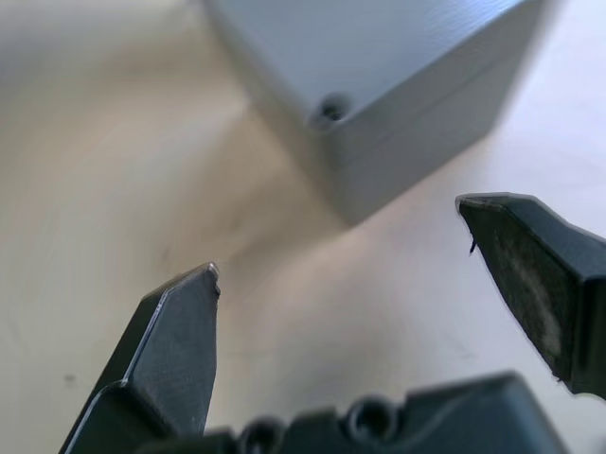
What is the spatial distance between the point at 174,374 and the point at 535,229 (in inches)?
2.99

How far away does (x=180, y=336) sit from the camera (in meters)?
0.080

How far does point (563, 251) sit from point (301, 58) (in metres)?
0.069

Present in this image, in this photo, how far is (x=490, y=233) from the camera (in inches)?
3.40

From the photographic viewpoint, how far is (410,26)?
0.088 metres

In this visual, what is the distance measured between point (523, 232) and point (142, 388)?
7.7 centimetres

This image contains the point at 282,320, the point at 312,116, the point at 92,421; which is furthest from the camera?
the point at 282,320

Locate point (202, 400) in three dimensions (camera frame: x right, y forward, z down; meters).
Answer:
(-0.022, 0.080, 0.038)

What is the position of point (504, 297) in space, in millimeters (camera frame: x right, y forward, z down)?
(48, 87, 17)

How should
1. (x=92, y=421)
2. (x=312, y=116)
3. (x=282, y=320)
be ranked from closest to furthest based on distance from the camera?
(x=92, y=421), (x=312, y=116), (x=282, y=320)

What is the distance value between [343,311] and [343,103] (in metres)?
0.075

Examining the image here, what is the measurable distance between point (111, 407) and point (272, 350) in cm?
7.2

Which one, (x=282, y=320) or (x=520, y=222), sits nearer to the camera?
(x=520, y=222)

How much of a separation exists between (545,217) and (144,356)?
0.269ft

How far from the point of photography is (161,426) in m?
0.065

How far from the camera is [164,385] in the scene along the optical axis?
69 millimetres

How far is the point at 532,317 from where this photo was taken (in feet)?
0.243

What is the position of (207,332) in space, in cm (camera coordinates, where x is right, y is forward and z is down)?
(-2.4, 9.1, 2.7)

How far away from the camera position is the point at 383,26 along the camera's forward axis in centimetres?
8.9

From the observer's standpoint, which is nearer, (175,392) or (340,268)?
(175,392)

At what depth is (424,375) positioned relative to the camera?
0.380 feet

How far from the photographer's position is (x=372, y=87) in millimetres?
84

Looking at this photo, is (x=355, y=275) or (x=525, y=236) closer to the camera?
(x=525, y=236)
